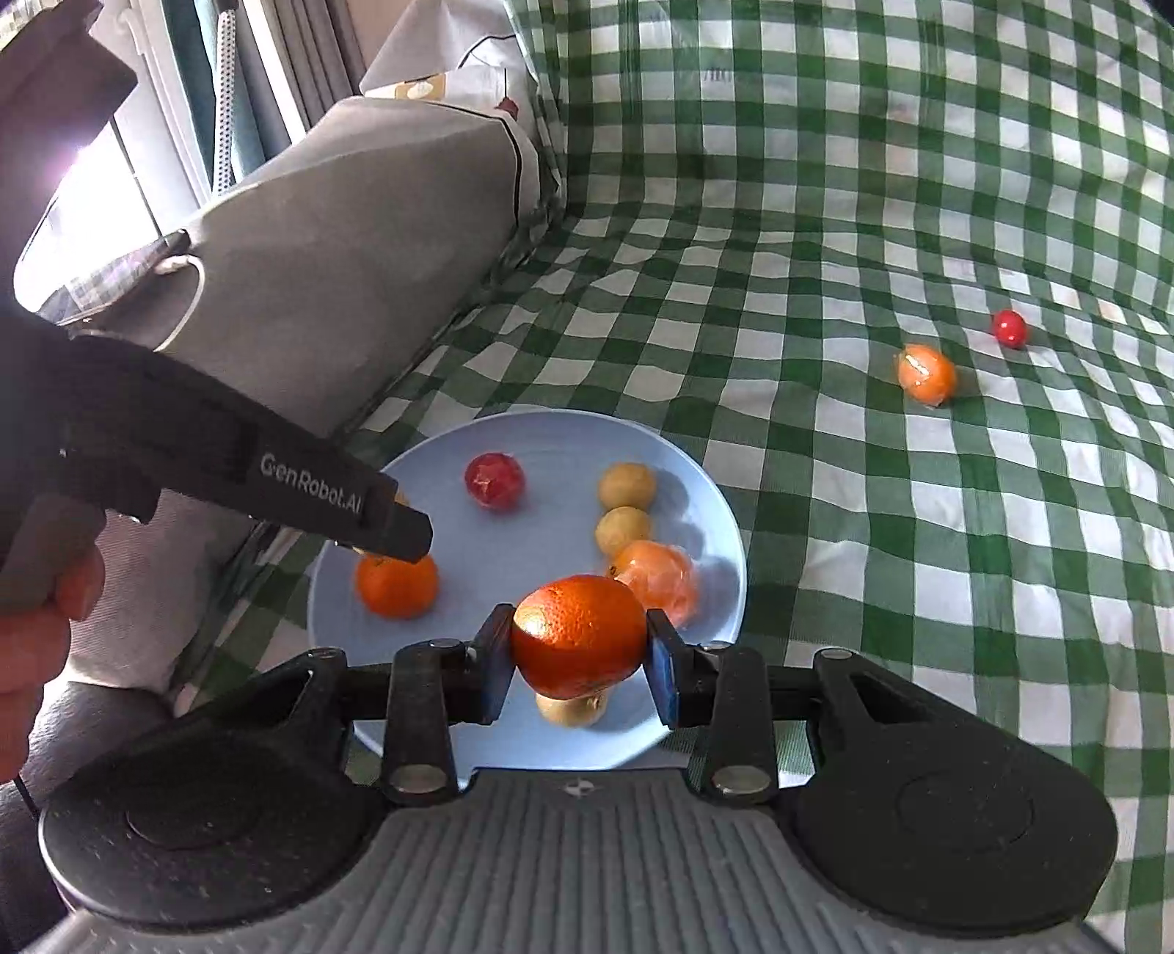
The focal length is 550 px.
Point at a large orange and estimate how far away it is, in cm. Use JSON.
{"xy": [580, 635], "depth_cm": 11.8}
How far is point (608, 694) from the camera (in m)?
0.202
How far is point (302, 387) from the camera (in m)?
0.278
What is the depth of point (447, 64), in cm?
48.2
